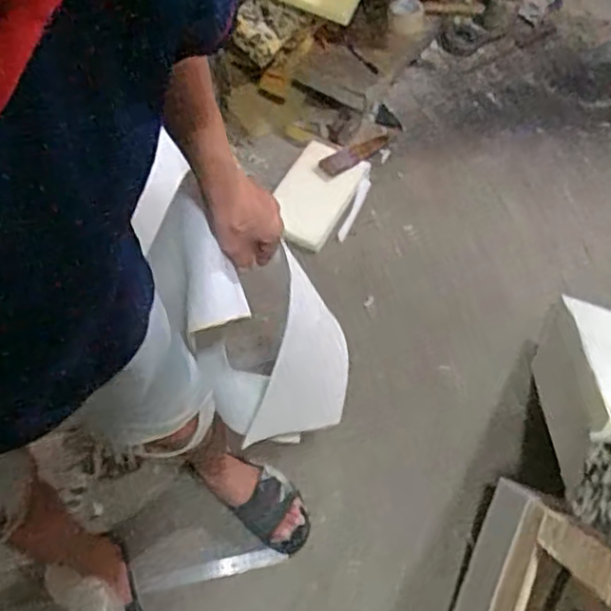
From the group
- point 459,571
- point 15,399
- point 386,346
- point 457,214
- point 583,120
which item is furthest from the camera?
point 583,120

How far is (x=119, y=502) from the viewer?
127.9 cm

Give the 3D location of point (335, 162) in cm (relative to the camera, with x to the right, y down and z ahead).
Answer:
(7.9, -37.4, 179.1)

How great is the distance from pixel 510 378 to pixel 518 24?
121.1cm

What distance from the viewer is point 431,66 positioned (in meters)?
2.107

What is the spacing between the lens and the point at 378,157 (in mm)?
1838

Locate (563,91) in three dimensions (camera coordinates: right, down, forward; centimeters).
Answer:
(76.9, -63.6, 205.7)

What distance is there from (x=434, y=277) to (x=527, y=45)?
0.912m

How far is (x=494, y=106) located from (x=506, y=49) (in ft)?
0.695

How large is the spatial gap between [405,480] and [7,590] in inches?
29.66

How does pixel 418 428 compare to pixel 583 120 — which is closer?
pixel 418 428

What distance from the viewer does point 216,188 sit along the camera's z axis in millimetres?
656

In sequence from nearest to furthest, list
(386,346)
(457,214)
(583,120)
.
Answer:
(386,346)
(457,214)
(583,120)

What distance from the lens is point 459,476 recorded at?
1.368 meters

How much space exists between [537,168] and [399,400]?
857 mm

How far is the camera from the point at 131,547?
123.6 centimetres

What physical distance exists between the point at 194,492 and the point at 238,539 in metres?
0.123

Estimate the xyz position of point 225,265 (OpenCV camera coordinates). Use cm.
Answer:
(-8.7, -4.3, 74.0)

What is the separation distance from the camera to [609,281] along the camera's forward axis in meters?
1.661

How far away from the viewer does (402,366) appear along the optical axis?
153.7cm

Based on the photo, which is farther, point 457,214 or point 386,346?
point 457,214

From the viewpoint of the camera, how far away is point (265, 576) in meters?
1.247

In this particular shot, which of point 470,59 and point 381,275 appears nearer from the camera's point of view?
point 381,275
